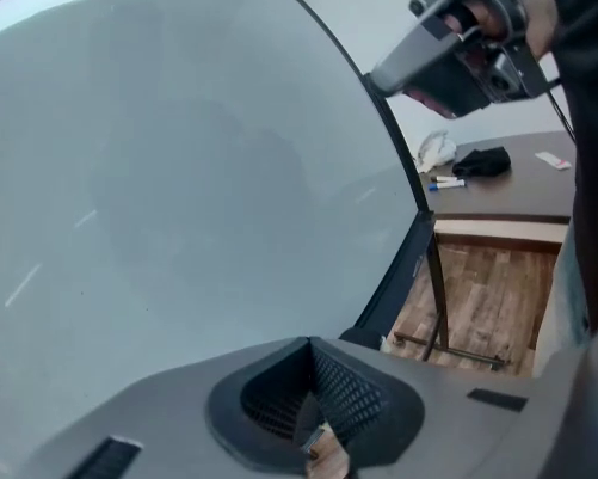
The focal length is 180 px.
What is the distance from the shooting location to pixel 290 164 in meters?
0.188

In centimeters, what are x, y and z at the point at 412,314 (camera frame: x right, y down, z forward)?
(74.9, 49.0, 100.7)

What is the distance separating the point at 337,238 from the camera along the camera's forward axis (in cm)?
22.0

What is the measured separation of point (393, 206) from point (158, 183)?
33.8cm

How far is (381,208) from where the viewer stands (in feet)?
0.926

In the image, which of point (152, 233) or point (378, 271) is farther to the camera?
point (378, 271)

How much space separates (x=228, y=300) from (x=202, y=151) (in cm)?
13.1

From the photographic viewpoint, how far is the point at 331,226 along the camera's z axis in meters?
0.216

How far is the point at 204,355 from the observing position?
127mm

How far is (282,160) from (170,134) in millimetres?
108

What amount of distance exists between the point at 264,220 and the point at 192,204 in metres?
0.064

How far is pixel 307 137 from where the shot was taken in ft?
0.667

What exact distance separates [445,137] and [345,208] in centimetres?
93.3

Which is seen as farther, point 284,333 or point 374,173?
point 374,173

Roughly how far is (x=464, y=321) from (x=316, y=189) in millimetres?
1189

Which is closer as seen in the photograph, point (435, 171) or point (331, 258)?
point (331, 258)

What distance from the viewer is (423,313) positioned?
969 mm

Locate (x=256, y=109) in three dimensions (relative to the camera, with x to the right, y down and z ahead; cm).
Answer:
(-4.6, -13.8, 16.8)

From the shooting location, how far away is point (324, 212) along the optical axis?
0.210 m

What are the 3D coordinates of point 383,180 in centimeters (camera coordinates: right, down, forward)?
(14.8, -10.5, 29.4)

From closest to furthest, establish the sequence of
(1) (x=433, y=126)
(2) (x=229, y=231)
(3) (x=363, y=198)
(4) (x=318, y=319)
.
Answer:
(2) (x=229, y=231) < (4) (x=318, y=319) < (3) (x=363, y=198) < (1) (x=433, y=126)

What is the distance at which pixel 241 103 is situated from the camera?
0.159 m

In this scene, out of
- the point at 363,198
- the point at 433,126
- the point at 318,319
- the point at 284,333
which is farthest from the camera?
the point at 433,126
